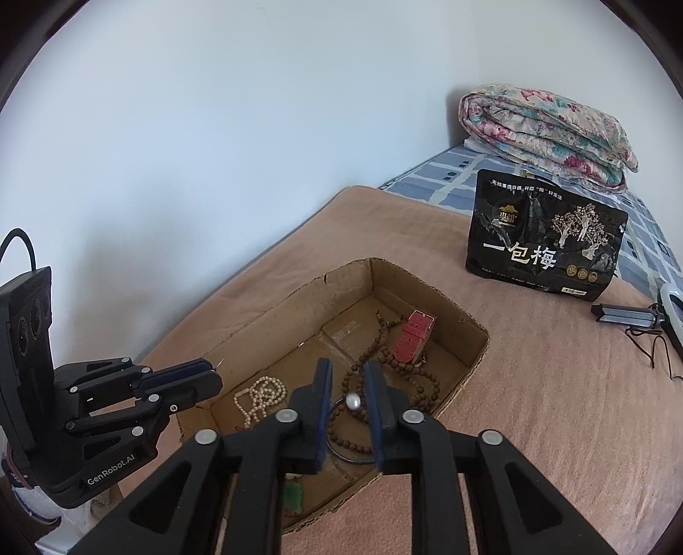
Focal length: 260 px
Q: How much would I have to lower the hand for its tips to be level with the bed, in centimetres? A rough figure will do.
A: 13
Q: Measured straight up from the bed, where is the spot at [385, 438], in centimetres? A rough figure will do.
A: 16
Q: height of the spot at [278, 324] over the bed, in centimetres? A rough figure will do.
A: 4
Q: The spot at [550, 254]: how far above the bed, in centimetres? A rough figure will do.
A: 6
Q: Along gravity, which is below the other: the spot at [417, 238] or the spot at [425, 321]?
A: spot at [417, 238]
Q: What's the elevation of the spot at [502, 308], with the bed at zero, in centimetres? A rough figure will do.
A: 0
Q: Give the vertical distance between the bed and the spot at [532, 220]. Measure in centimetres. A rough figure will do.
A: 10
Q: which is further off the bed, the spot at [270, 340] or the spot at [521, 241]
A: spot at [521, 241]
